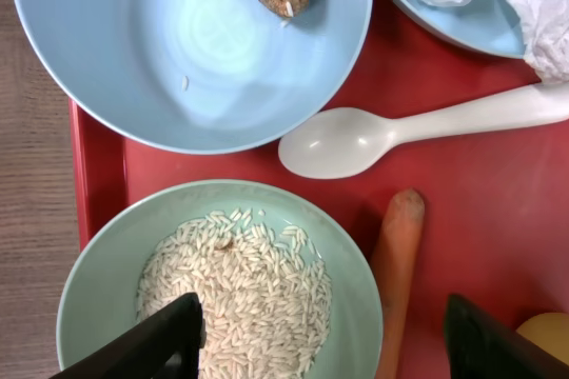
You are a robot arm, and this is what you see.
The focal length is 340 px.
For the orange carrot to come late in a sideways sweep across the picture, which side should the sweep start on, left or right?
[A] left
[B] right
[A]
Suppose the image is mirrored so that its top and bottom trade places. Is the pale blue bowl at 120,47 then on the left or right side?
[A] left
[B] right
[A]
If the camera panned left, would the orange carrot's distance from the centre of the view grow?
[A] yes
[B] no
[A]
